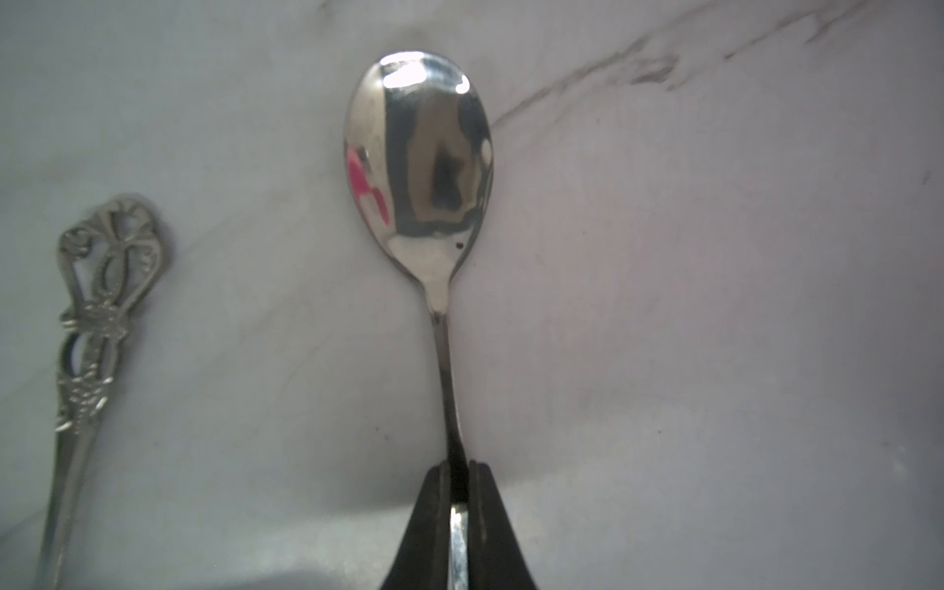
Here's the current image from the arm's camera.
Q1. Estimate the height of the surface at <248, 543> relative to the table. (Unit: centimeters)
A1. 0.0 cm

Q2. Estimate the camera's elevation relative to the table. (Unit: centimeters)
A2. 9.0 cm

